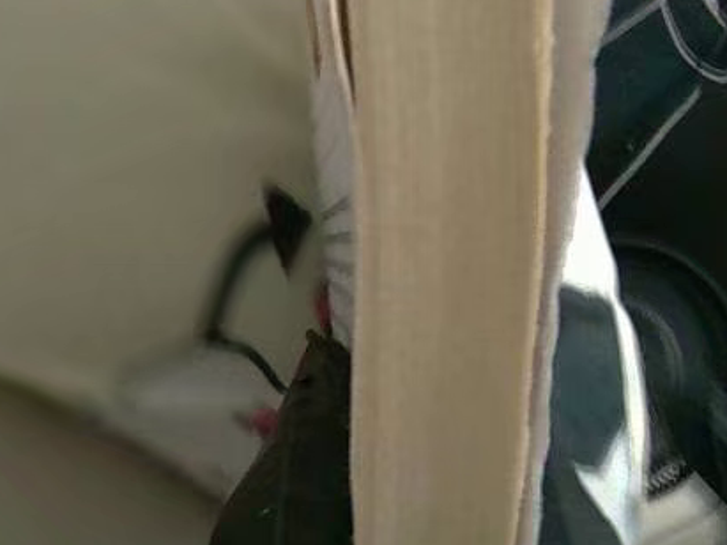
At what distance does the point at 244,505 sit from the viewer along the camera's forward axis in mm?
61

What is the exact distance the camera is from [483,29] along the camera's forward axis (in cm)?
5.6

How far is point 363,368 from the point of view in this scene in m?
0.059

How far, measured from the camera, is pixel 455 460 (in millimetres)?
59

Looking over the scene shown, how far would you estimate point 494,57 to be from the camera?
2.14 inches

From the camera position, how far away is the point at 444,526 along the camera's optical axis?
60 mm

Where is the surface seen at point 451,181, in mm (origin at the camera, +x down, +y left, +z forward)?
(-6, -6, 50)

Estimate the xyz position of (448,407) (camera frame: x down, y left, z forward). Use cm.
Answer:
(1.1, -0.7, 5.8)

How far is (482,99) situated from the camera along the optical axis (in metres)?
0.052

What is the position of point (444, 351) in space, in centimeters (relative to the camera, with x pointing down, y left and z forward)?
(0.6, -0.6, 5.8)

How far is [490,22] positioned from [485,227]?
0.058 feet

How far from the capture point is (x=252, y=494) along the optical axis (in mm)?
61

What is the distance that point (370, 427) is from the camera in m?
0.059
